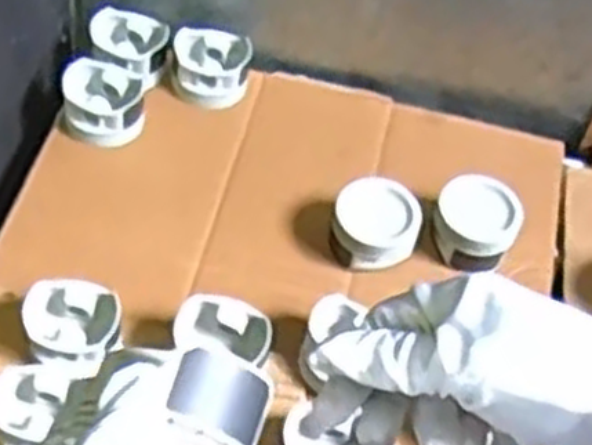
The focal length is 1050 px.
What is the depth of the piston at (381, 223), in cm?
94.4
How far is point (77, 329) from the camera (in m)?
0.831
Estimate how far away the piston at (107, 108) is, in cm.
101.3
